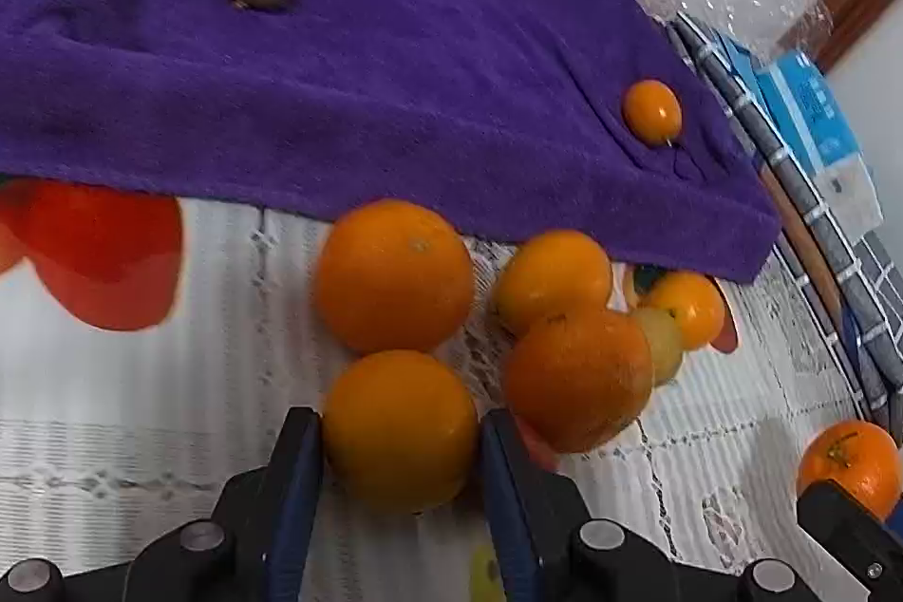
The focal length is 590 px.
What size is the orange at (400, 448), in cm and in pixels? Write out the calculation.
Real size ≈ 3.3 cm
Edge pixels: (400, 350), (400, 512)
Size in the image = 512 - 350 = 162 px
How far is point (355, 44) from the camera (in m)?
0.216
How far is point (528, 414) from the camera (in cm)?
14.4
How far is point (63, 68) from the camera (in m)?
0.108
